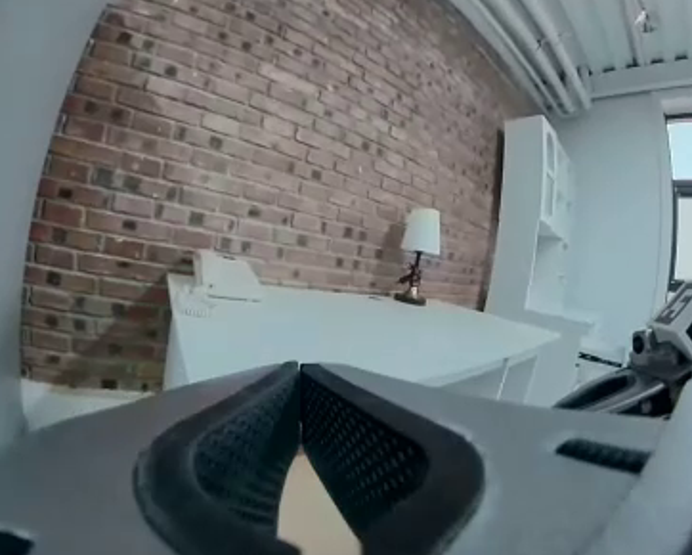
front-most of point 173,219, point 278,347	point 278,347
larger camera distance point 402,406 or point 163,337	point 163,337
point 440,117 camera distance (metres)	1.299
distance point 402,406 to point 440,117 (metres)	1.544
